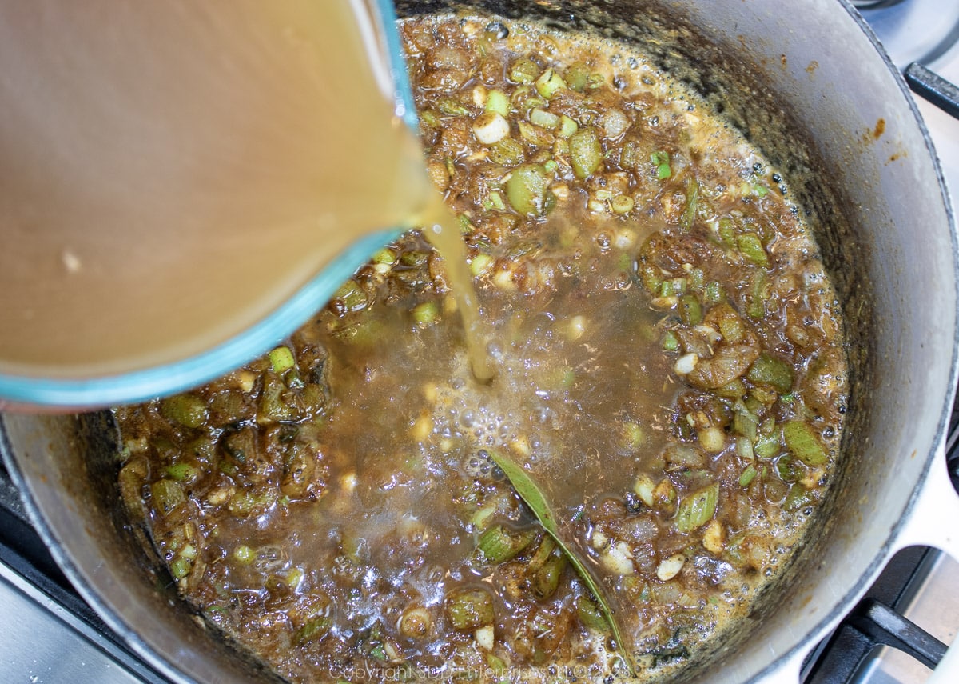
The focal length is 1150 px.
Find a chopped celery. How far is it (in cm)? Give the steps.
Pixel: (503, 543)
Edges: (479, 550), (535, 535)
Span in the image = √((535 - 479)² + (550 - 535)²) = 58 px
Physical span ≈ 1.8 cm
Distance from the camera = focal length × physical span / span in the image = 1150 × 1.8 / 58 = 35.7 cm
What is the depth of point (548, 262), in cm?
37.5
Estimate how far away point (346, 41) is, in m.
0.287
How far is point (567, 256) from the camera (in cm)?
37.8
